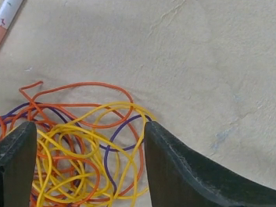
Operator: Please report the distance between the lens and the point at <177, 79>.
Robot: 9.7 inches
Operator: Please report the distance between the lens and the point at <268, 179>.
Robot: 9.4 inches
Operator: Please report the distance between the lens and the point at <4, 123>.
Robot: 10.2 inches
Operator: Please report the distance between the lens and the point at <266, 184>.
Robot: 9.4 inches
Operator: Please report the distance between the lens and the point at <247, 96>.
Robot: 9.5 inches
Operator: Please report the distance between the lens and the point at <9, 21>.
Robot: 10.1 inches
